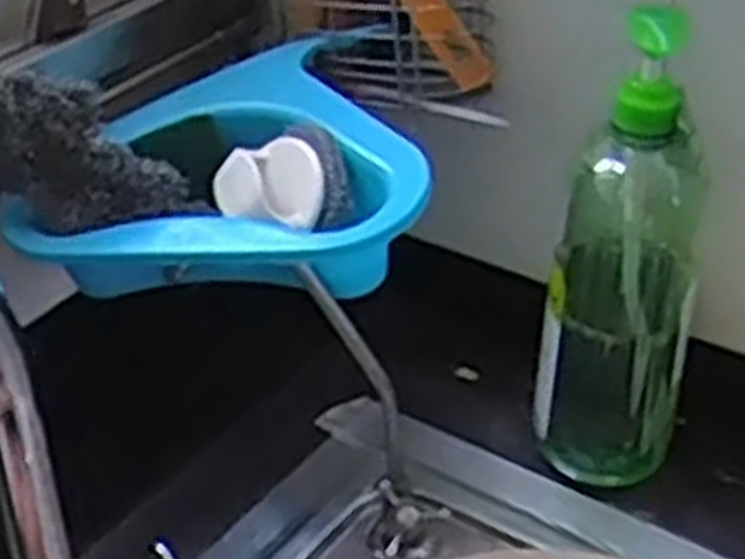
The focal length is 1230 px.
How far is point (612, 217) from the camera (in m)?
0.698
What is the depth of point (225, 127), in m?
0.678
